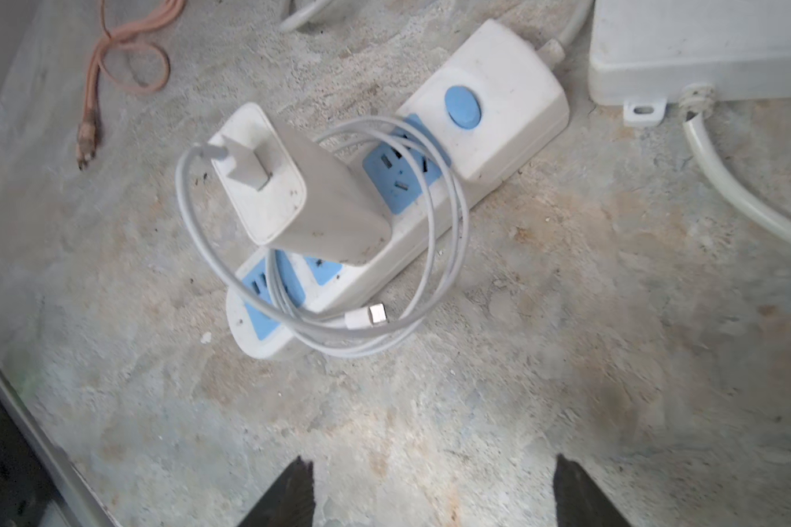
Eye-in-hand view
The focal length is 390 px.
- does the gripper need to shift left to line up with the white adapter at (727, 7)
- no
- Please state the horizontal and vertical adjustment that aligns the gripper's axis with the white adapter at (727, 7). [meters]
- right by 0.105 m, up by 0.101 m
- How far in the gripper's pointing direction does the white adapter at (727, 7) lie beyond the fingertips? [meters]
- 0.095 m
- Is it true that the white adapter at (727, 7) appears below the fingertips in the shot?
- no
